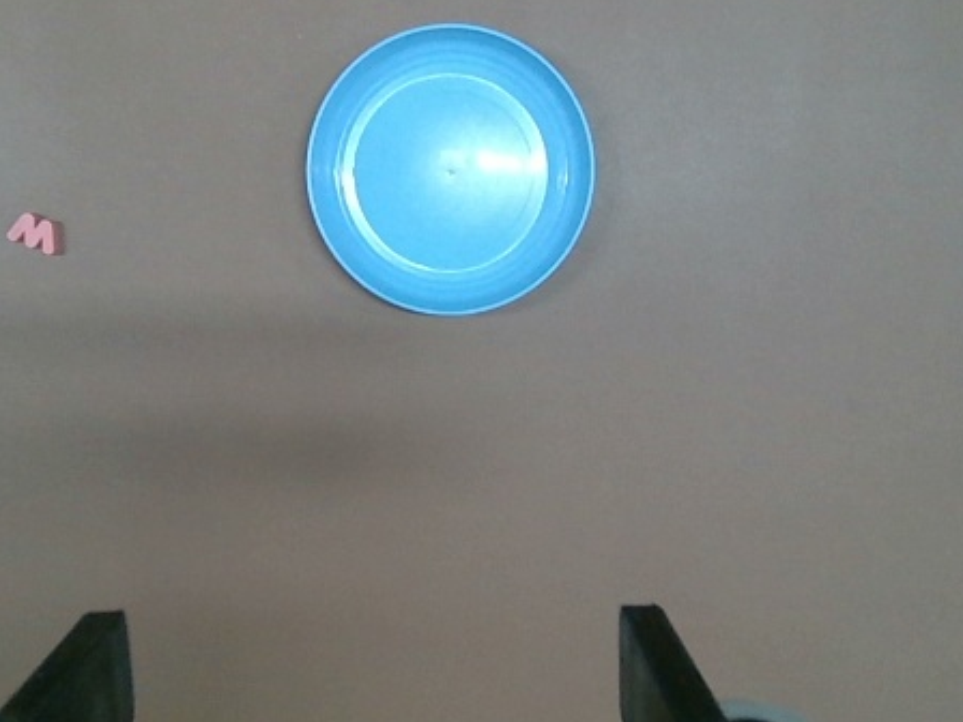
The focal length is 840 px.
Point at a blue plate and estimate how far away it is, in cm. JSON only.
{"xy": [450, 147], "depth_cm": 58.4}
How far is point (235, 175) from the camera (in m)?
0.599
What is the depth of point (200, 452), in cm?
62.1
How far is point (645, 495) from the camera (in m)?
0.611
